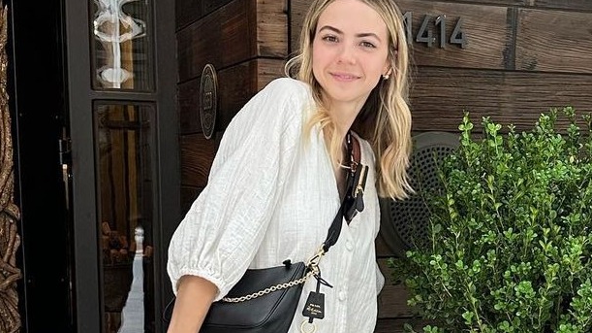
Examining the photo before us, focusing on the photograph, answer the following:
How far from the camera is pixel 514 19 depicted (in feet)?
7.47

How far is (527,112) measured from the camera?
2.32 meters

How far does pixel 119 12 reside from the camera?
2512mm

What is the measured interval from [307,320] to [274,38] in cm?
90

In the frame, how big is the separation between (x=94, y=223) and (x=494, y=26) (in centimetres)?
160

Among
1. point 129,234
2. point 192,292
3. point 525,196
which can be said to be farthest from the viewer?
point 129,234

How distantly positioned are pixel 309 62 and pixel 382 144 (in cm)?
30

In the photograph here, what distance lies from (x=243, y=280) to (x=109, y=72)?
138 cm

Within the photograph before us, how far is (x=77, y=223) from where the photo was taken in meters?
2.49

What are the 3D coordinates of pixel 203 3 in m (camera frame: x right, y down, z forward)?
(-0.32, -0.56, 2.33)

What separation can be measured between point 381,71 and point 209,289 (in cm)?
64

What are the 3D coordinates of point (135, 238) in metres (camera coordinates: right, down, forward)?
(-0.62, 0.28, 2.63)

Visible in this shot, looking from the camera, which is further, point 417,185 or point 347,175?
point 417,185

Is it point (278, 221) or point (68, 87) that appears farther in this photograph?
point (68, 87)

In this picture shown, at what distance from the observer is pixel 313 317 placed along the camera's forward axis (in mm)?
1419

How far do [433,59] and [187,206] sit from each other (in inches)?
40.9

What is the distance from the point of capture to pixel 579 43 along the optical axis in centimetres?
235

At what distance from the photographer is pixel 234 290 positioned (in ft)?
4.52

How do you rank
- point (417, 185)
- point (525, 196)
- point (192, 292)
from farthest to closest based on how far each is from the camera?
point (417, 185)
point (525, 196)
point (192, 292)

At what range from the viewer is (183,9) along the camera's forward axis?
8.13 ft

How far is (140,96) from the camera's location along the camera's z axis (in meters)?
2.51

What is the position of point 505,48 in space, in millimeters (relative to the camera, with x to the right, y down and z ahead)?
(719, -406, 2276)
